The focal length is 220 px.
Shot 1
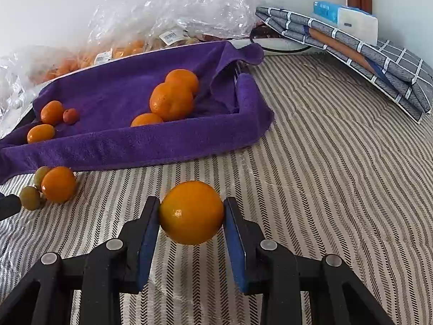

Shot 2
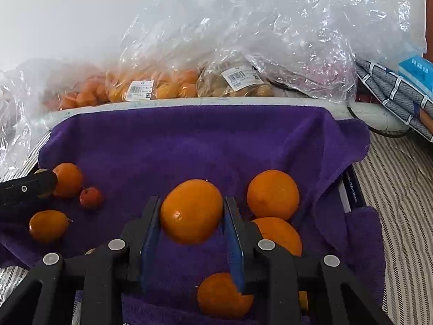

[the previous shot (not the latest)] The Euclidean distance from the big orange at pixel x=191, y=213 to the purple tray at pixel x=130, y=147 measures 10.4cm.
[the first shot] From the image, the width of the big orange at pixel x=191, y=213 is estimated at 3.3cm.
